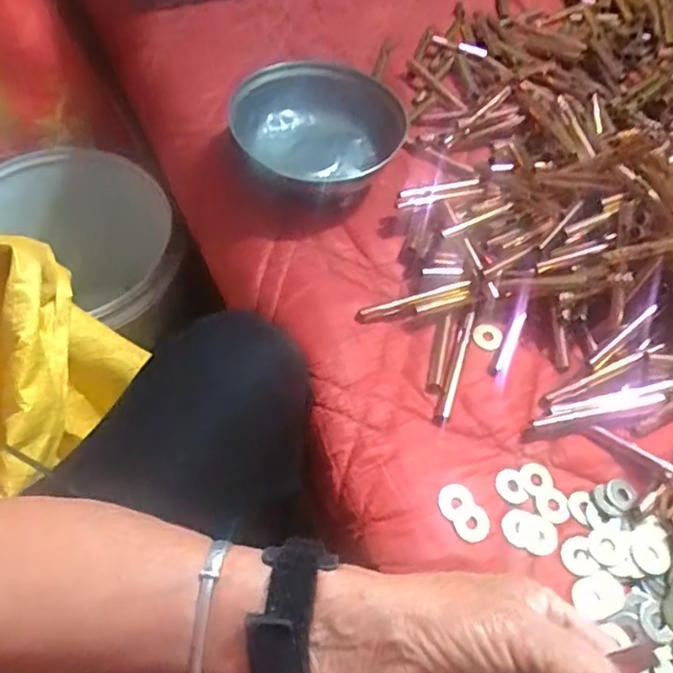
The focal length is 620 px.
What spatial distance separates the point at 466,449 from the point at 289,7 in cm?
52.8

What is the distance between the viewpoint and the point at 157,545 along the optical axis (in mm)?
291

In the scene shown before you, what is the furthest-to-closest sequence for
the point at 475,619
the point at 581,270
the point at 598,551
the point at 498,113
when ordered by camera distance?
the point at 498,113
the point at 581,270
the point at 598,551
the point at 475,619

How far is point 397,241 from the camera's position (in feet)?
1.58

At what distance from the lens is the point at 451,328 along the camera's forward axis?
450 mm

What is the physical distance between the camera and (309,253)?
0.47 m

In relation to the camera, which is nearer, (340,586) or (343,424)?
(340,586)

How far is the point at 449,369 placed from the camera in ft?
1.42

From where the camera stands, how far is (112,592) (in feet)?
0.91

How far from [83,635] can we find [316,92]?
0.45 m

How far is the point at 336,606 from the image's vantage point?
274 mm

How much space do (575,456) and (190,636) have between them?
26.5cm

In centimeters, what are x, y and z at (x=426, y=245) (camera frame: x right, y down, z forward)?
(6.9, -7.0, 47.3)

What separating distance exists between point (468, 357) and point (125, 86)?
756 millimetres

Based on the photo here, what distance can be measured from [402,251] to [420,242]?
0.053 ft

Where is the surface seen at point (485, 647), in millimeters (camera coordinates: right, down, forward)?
(62, 129, 259)

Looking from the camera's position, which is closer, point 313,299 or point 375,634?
point 375,634

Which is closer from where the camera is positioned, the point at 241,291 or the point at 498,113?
the point at 241,291

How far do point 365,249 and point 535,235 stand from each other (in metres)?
0.13

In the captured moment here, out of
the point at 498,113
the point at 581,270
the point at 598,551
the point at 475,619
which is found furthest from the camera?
the point at 498,113

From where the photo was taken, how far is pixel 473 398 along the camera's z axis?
0.42 metres

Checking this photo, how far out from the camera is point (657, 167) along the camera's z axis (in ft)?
1.54

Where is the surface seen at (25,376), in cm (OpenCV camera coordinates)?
(-21.4, 2.7, 42.0)
